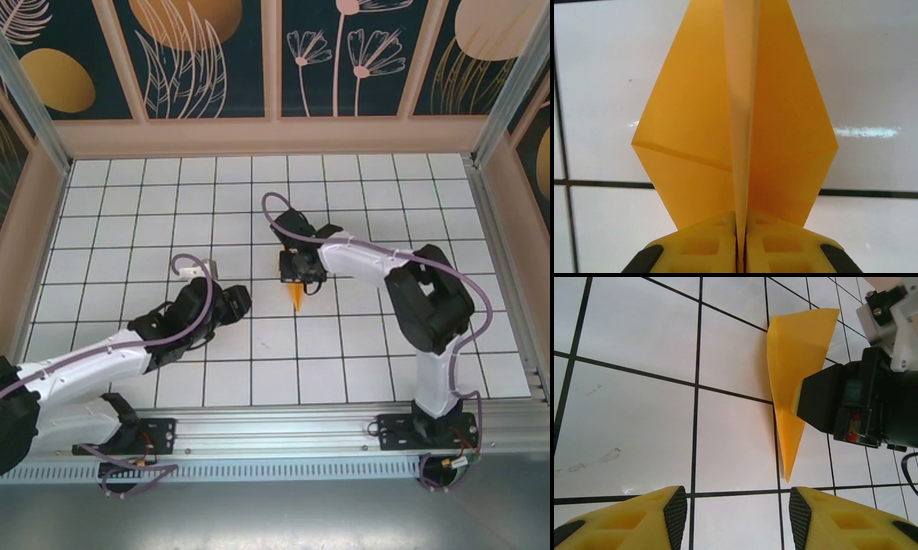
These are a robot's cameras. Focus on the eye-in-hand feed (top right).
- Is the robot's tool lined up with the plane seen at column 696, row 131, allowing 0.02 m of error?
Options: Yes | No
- No
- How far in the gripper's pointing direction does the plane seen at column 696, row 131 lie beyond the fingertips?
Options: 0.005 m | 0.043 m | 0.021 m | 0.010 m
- 0.021 m
